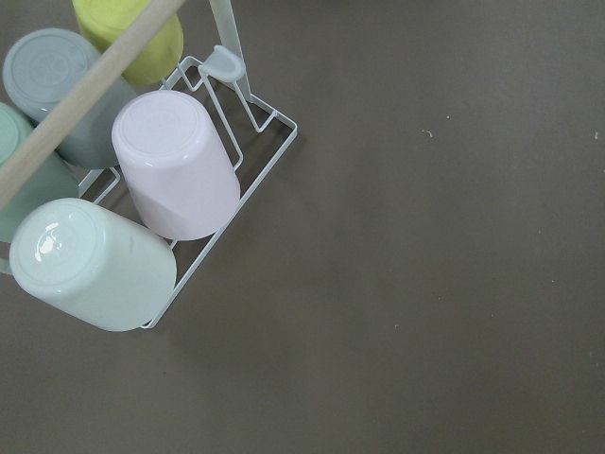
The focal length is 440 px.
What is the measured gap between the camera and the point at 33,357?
36.9 centimetres

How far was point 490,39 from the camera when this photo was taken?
17.59 inches

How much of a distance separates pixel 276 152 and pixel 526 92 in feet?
0.84

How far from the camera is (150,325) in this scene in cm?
37.4

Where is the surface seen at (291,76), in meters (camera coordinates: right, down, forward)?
(-0.011, -0.151, 0.433)

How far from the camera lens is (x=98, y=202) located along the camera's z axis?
1.310ft

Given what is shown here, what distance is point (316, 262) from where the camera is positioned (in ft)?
1.29

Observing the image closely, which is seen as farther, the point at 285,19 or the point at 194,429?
the point at 285,19

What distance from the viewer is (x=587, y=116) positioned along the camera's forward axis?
0.43m

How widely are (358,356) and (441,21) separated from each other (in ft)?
1.13

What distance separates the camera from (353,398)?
36.8 cm

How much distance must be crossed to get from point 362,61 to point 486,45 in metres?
0.13

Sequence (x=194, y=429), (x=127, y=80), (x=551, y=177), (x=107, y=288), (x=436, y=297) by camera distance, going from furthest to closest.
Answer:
1. (x=551, y=177)
2. (x=436, y=297)
3. (x=194, y=429)
4. (x=127, y=80)
5. (x=107, y=288)

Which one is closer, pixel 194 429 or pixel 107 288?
pixel 107 288

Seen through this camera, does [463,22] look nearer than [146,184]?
No

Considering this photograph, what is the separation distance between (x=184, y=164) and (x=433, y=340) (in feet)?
0.85

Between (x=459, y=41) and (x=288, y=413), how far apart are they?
1.287ft

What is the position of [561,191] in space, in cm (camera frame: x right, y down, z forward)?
(24.2, -3.6, 41.2)

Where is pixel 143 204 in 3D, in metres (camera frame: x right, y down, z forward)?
(-0.100, -0.016, 0.276)

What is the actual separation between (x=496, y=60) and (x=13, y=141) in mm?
425

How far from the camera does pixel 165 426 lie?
1.180 ft

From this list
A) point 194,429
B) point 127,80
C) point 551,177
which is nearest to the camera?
point 127,80

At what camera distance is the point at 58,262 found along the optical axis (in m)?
0.22
